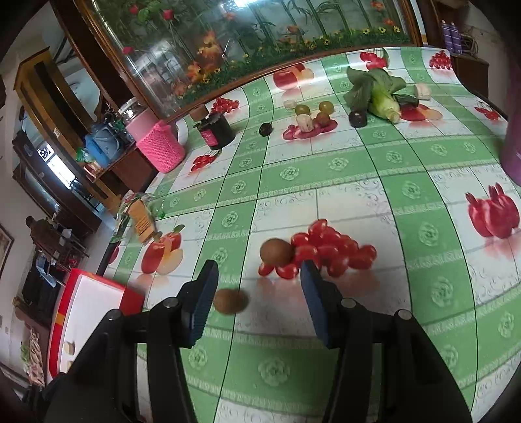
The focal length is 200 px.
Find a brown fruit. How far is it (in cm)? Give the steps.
Position in the image: (275, 252)
Opposite edges: (260, 247), (292, 257)
Apparent size = sqrt((292 - 260)^2 + (257 - 247)^2) = 34 px
True size: about 2.6 cm
Depth = focal length * true size / apparent size = 200 * 2.6 / 34 = 15.3 cm
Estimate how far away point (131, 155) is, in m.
1.191
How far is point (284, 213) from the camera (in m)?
0.196
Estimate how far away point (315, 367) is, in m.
0.101
